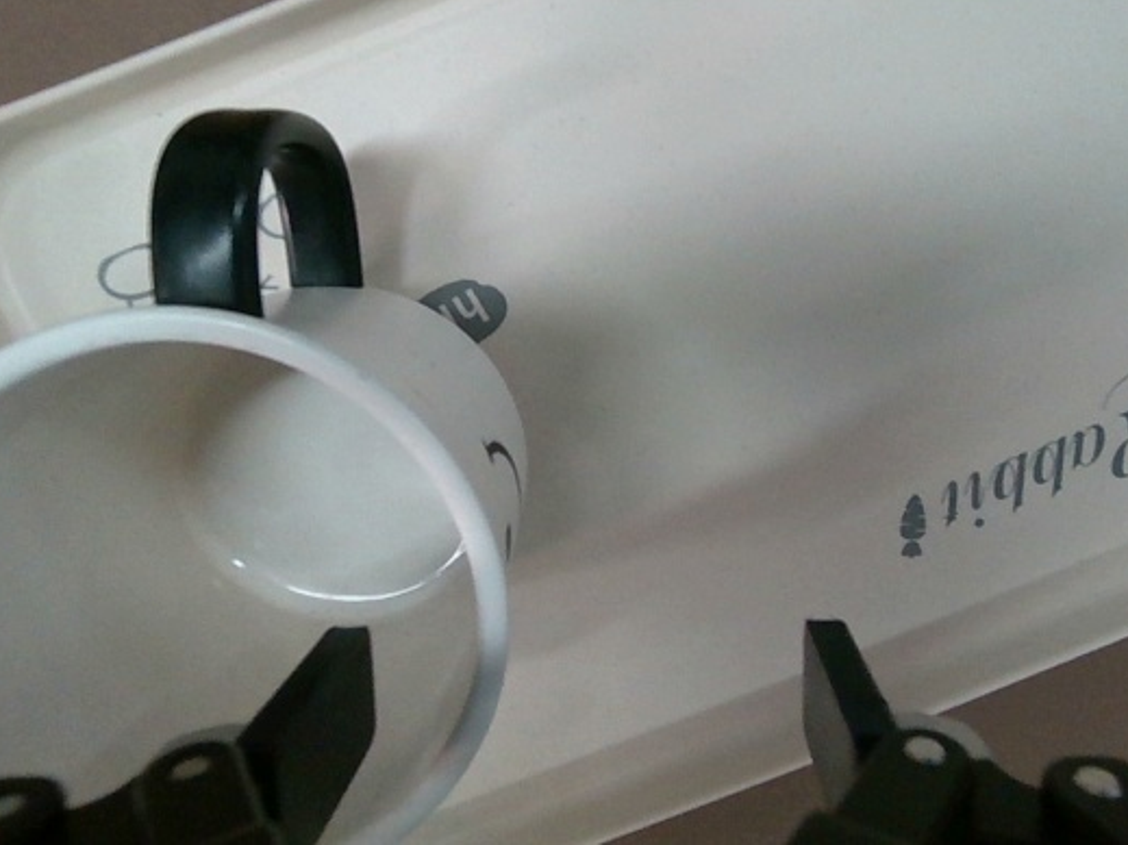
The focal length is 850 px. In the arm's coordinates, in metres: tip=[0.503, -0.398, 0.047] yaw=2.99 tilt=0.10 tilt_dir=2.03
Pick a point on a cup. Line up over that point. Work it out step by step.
Cup: pixel (209, 476)
Going straight down, the gripper lands at: (592, 541)
Offset right in the image ≈ -0.093 m
Offset up in the image ≈ 0.021 m
Image right, in the arm's axes = (cos(yaw), sin(yaw)) = (cos(2.99), sin(2.99)) = (-0.989, 0.151)
Image up, in the arm's axes = (-sin(yaw), cos(yaw)) = (-0.151, -0.989)
Move = offset right · image right + offset up · image up = -0.093 · (-0.989, 0.151) + 0.021 · (-0.151, -0.989) = (0.089, -0.035) m
Target = tip + move = (0.503, -0.398) + (0.089, -0.035) = (0.592, -0.433) m
Distance to move = √(0.089² + (-0.035)²) = 0.096 m
Lined up before the move (within 0.02 m)? 0.096 ≥ 0.02, so no
